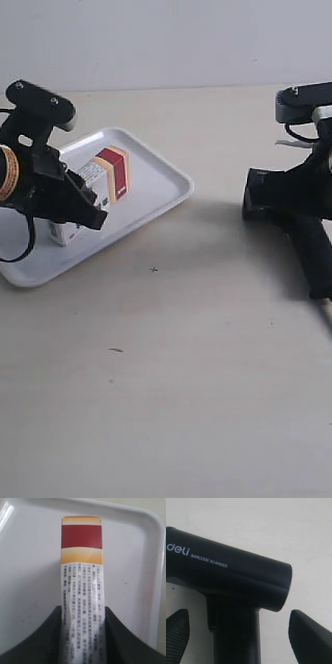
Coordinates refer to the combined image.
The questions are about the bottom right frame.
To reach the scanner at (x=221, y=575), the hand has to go left.
